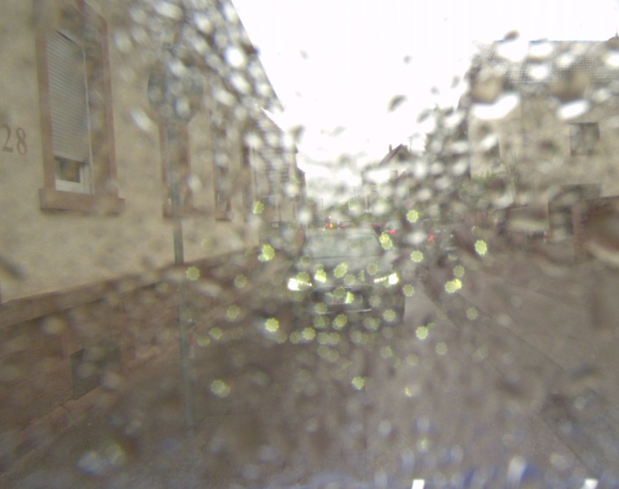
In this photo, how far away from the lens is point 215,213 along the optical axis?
10.2 metres

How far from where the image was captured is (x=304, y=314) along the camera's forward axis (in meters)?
7.20

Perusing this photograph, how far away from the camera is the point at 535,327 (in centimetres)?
684

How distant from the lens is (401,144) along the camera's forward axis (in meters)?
69.2

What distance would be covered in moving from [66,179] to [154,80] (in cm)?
224

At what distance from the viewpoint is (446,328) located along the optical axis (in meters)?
7.57

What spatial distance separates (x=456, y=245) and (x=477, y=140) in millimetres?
13338

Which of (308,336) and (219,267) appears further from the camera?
(219,267)

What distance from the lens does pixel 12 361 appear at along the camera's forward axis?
425 cm

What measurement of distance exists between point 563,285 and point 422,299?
2977mm

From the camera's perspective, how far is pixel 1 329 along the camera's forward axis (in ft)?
13.5

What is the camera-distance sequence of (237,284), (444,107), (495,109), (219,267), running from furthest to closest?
(444,107) > (495,109) > (237,284) > (219,267)

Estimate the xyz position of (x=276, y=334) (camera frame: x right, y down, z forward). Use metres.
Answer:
(-0.37, 1.37, 8.22)

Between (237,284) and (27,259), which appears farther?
(237,284)

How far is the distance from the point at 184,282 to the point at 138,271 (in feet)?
4.33

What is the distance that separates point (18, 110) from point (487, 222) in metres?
18.9

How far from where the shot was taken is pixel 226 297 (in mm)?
10649

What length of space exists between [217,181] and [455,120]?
814 inches

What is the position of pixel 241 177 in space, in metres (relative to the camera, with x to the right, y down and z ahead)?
(-1.44, -1.64, 13.01)

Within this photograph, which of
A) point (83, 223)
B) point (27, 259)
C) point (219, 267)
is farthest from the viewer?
point (219, 267)

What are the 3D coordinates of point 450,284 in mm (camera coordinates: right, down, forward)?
(3558, 977, 12056)

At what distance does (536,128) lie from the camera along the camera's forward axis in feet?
62.1

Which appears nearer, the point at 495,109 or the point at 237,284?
the point at 237,284
